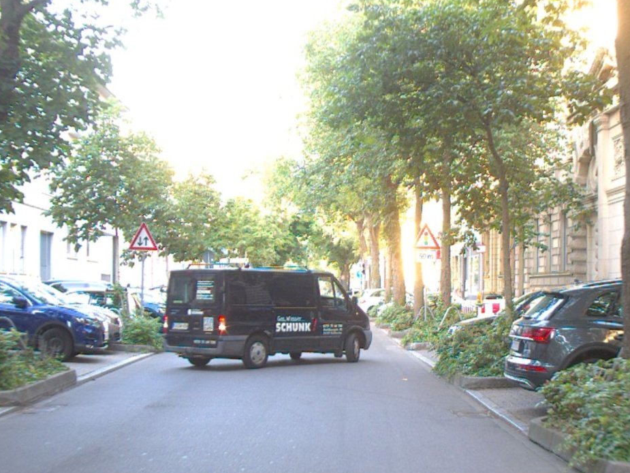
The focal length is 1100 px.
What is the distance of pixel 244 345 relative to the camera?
21914 mm

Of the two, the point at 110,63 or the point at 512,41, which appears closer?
the point at 110,63

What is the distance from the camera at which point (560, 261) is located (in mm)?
40481

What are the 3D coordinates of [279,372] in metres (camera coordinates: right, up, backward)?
(-0.69, -2.52, -21.35)

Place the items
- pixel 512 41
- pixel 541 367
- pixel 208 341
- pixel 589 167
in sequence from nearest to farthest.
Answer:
1. pixel 541 367
2. pixel 512 41
3. pixel 208 341
4. pixel 589 167

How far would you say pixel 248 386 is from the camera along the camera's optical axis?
18407mm

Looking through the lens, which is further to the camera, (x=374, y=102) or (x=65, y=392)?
(x=374, y=102)

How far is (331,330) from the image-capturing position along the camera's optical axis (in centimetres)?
2377

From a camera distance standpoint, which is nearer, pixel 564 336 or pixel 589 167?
pixel 564 336

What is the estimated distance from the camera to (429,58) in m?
20.2

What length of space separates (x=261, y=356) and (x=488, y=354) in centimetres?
550

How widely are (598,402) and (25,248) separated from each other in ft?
110

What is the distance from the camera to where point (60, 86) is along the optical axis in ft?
53.1

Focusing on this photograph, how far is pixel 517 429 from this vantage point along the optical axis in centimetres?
1294

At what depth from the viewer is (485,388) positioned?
17.6m

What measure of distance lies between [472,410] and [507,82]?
19.0 ft

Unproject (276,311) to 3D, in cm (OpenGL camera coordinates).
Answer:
(-80, -146, -2259)

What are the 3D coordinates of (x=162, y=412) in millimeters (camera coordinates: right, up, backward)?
(-2026, -2221, -14581)

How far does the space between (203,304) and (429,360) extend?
17.9 feet

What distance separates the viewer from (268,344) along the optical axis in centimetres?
2251

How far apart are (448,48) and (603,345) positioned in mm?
6976

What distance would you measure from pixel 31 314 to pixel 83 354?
2712mm

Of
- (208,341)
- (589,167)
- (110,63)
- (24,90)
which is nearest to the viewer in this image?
(24,90)
